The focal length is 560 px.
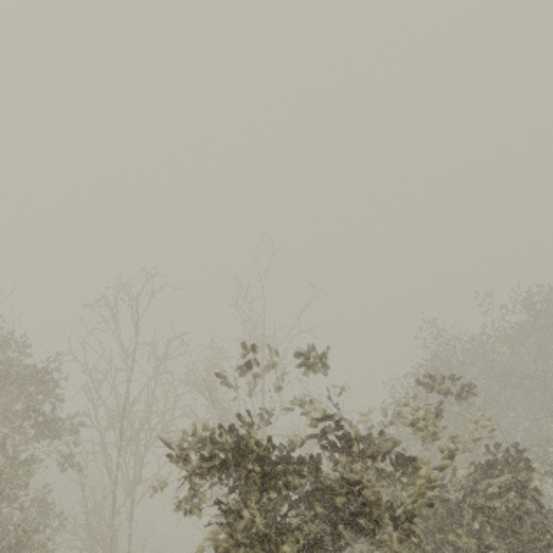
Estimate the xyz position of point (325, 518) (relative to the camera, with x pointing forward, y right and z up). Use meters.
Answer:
(5.95, 0.52, -2.70)

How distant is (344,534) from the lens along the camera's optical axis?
5.71 metres

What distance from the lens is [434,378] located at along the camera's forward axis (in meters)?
9.36

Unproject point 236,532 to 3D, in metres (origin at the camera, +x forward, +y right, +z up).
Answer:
(5.70, -0.44, -2.79)

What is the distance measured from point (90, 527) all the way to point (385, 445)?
485 inches

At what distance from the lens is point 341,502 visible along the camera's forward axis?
19.6 ft

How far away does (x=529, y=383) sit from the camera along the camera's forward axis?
23.2 metres

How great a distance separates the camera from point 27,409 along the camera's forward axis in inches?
454

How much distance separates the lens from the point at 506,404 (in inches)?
841

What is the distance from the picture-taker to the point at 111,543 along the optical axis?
1475 cm

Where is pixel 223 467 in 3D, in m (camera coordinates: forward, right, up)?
(5.19, -0.52, -1.88)

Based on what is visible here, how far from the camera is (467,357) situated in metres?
22.1

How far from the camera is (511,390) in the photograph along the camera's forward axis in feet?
70.1

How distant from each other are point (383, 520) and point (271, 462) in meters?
1.21
